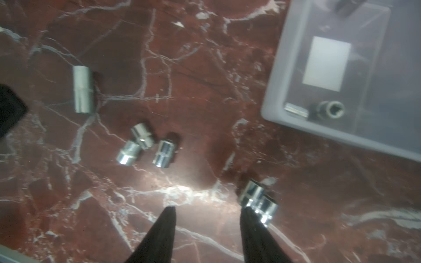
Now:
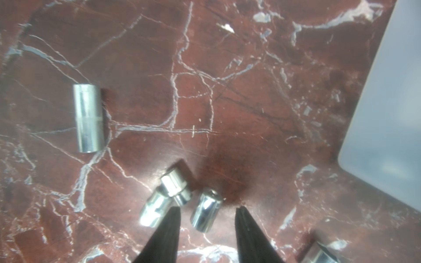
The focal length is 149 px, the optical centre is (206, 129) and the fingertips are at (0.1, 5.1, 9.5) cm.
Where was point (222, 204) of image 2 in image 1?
[179, 152]
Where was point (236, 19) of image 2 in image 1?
[185, 18]
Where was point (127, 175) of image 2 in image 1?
[110, 133]
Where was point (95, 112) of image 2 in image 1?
[88, 85]
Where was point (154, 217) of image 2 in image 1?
[127, 158]
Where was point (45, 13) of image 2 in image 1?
[57, 22]
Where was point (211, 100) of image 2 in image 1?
[169, 75]
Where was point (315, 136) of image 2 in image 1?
[245, 96]
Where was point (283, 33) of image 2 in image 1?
[218, 25]
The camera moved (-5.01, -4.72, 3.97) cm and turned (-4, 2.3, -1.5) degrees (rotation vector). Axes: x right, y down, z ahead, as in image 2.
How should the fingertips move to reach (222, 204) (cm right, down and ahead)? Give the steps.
Match in image 1: (179, 152)
Lens distortion: small
With the camera's turn undone = (179, 152) rotated by (4, -2.3, 1.5) degrees = (173, 141)
Shift in y = 141 - 204 = -63 px
Pixels from centre = 141 - 129 = 12 px
Depth = (focal length · move down - pixels from centre · move ahead) / shift = (149 · (-4.72) - 12 · 3.97) / (-63) = (-703.28 - 47.64) / (-63) = -750.92 / (-63) = 11.9 cm
Right of the camera ≈ 1.2 cm
Down from the camera ≈ 5.6 cm
Offset = (right, down, depth) - fingertips = (1.2, 5.6, 11.9) - (0.1, 5.1, 9.5) = (1.1, 0.5, 2.4) cm
Between the fingers? no
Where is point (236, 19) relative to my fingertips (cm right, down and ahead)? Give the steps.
Match in image 1: (185, 18)
Lens distortion: small
With the camera's turn undone = (185, 18) rotated by (4, -2.3, 1.5) degrees = (181, -1)
Shift in x = 181 - 236 = -55 px
Pixels from centre = 181 - 206 = -25 px
Depth = (focal length · move right - pixels from centre · move ahead) / shift = (149 · (-5.01) - (-25) · 3.97) / (-55) = (-746.49 - (-99.25)) / (-55) = -647.24 / (-55) = 11.8 cm
Right of the camera ≈ 2.4 cm
Down from the camera ≈ -8.2 cm
Offset = (right, down, depth) - fingertips = (2.4, -8.2, 11.8) - (0.1, 5.1, 9.5) = (2.3, -13.3, 2.3) cm
Between the fingers? no
